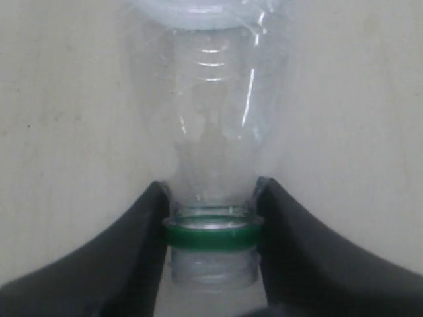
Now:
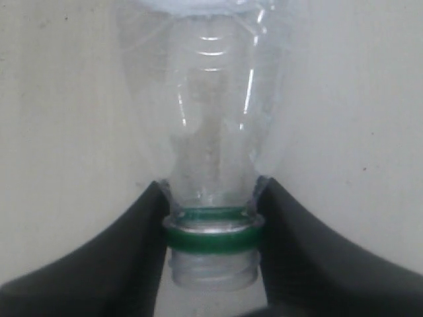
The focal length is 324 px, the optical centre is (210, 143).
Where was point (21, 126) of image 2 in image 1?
out of view
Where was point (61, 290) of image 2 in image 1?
on the gripper
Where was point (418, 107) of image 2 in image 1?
[379, 221]
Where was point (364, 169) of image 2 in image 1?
hidden
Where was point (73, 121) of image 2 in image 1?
[20, 229]
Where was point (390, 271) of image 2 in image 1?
on the gripper
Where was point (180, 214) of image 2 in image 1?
moved
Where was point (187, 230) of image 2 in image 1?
moved
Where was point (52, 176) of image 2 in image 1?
out of view
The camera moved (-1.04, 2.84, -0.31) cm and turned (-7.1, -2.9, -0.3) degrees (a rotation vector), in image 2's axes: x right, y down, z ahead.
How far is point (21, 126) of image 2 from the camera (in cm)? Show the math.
Same point in image 1: out of view, so can't triangulate
Estimated depth ≈ 15.3 cm
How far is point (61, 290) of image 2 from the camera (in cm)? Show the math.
Same point in image 1: it moves with the camera, so can't triangulate
Estimated depth ≈ 6.0 cm
